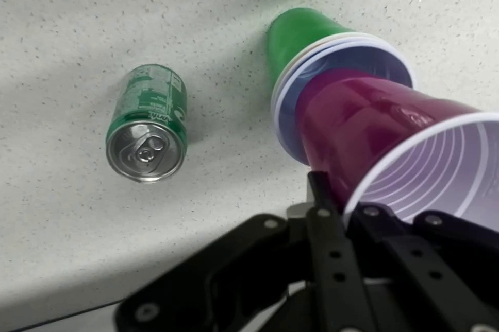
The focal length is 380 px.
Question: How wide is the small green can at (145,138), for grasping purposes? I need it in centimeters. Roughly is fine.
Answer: 5 cm

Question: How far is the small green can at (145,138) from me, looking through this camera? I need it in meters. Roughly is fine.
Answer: 0.26 m

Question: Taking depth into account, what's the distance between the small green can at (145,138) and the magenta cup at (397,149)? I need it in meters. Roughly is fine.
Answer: 0.19 m

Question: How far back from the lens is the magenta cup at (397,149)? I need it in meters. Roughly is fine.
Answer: 0.13 m

